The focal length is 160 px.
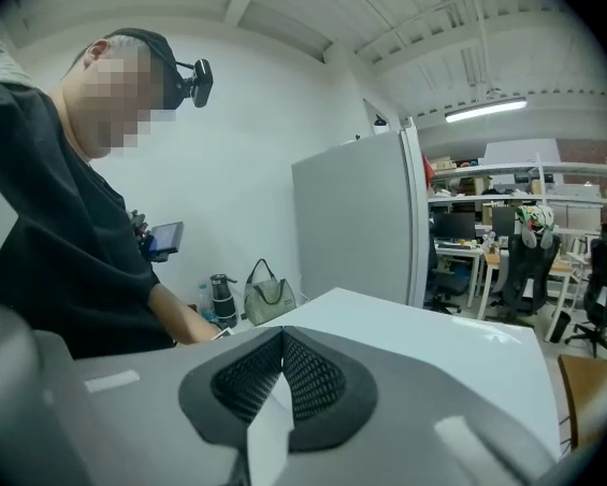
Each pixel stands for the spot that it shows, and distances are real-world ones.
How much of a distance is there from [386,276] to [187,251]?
780 mm

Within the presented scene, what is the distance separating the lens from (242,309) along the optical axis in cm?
73.3

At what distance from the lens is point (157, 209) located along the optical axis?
507mm

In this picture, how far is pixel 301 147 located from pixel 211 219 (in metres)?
0.684

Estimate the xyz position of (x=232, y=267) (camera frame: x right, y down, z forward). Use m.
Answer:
(-0.329, 0.112, 0.711)

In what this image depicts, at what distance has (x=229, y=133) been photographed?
2.191 feet

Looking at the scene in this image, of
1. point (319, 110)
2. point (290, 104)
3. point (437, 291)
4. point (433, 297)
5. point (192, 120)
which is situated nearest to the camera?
point (192, 120)

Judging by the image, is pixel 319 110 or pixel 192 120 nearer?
pixel 192 120

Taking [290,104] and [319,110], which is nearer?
[290,104]

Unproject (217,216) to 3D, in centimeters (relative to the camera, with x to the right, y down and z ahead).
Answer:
(-38.0, -12.0, 66.5)

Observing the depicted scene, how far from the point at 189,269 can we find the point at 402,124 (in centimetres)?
363.2

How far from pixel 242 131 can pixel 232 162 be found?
7.38 inches

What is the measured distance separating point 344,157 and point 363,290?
1.654 feet

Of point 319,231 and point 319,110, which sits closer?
point 319,231

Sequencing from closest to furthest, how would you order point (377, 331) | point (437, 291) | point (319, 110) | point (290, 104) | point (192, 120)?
point (377, 331)
point (192, 120)
point (290, 104)
point (319, 110)
point (437, 291)

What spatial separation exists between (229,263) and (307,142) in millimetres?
868

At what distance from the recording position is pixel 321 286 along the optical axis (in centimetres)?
72.8

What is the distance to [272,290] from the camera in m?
0.699

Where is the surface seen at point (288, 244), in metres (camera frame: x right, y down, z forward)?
(-0.082, 0.008, 0.895)

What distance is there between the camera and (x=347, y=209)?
0.597 metres

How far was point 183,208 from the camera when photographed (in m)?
0.573

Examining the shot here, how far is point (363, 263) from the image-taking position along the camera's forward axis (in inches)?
23.04

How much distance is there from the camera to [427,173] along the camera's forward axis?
55.6 centimetres
